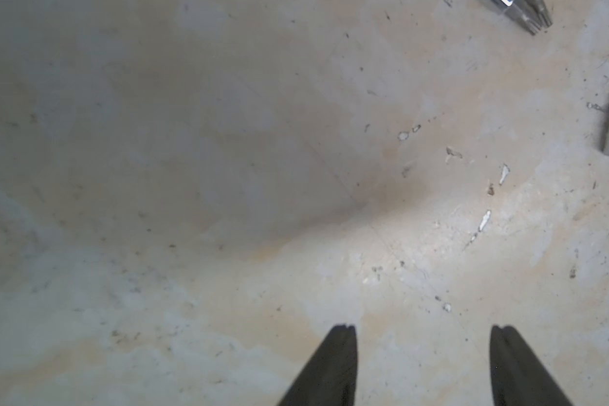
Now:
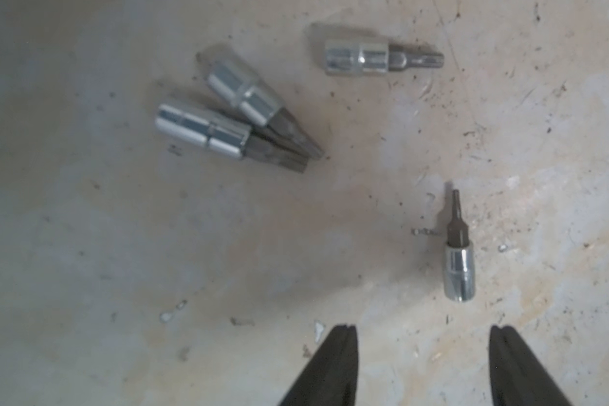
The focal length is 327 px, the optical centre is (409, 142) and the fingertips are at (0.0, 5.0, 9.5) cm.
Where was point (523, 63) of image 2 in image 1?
out of view
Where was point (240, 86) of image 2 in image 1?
out of view
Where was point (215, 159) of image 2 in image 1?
[473, 14]
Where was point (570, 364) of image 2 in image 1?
out of view
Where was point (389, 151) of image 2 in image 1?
[586, 36]
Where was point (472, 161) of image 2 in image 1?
out of view
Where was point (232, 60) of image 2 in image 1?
out of view
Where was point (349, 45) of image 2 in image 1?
out of view
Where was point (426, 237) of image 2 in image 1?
[595, 112]
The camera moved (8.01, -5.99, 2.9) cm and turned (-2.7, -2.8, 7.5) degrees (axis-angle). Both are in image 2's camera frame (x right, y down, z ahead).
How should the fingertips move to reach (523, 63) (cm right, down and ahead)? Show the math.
Same point in image 1: out of view, so can't triangulate
Depth: about 10.1 cm
Right of the camera = (x - centre x) * depth / focal length = (523 - 409) * 10.1 / 327 = 3.5 cm
Down from the camera = (y - centre y) * depth / focal length = (63 - 142) * 10.1 / 327 = -2.4 cm
Offset = (right, down, depth) - fingertips = (3.5, -2.4, 10.1) - (0.0, 5.0, 9.5) = (3.5, -7.4, 0.6) cm
Between the fingers? no
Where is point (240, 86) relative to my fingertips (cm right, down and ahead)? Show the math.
Same point in image 1: out of view, so can't triangulate
Depth: about 8.4 cm
Right of the camera = (x - centre x) * depth / focal length = (240 - 409) * 8.4 / 327 = -4.3 cm
Down from the camera = (y - centre y) * depth / focal length = (86 - 142) * 8.4 / 327 = -1.4 cm
Offset = (right, down, depth) - fingertips = (-4.3, -1.4, 8.4) - (0.0, 5.0, 9.5) = (-4.3, -6.4, -1.1) cm
Between the fingers? no
